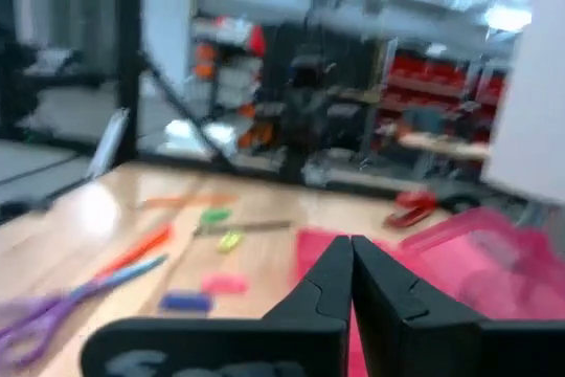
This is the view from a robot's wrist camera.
Should the gripper move to the right or to the left in order to pull away from the blue eraser at 191,302?
right
which way does the blue eraser at 191,302 need to move to get to the purple-handled scissors at 45,310? left or right?
left
Advancing 40 cm: do the gripper fingertips pass the blue eraser at 191,302?
yes
